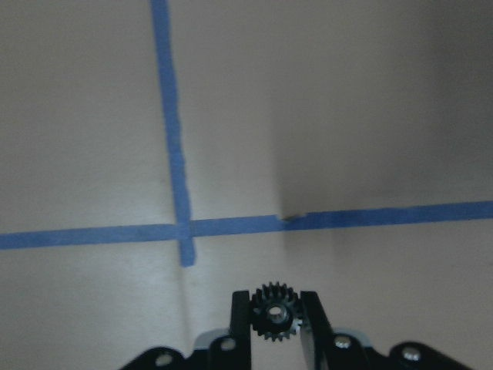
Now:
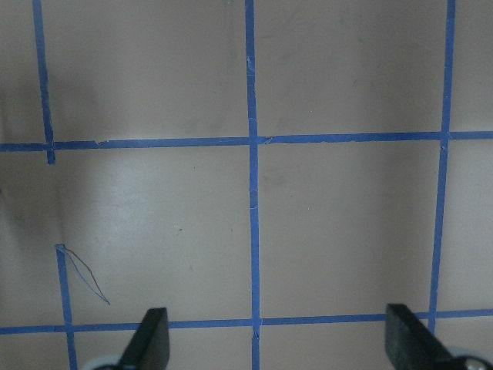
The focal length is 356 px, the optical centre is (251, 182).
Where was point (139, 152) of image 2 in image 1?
[372, 232]
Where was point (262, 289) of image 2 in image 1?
out of view
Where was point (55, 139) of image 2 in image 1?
[196, 214]
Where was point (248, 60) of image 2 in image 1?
out of view
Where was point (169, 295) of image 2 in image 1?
out of view
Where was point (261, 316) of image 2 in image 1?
out of view
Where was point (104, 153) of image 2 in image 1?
[297, 237]
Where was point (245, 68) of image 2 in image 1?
out of view
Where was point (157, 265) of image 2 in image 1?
out of view
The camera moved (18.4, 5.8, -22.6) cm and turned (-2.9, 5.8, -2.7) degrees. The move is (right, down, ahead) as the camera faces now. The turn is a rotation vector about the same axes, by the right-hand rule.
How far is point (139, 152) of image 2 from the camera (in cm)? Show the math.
In image 1: (372, 232)
Lens distortion: small
Without the rotation = (372, 232) rotated by (2.9, -5.8, 2.7) degrees = (330, 217)
Shift in x = 330 - 139 = 191 px
Pixels from centre = 330 - 251 = 79 px
Depth = (focal length * move right - pixels from centre * move ahead) / shift = (356 * 18.4 - 79 * (-22.6)) / 191 = (6550.4 - (-1785.4)) / 191 = 8335.8 / 191 = 43.6 cm
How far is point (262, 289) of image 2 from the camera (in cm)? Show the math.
In image 1: out of view, so can't triangulate
Depth by eye: about 47.3 cm
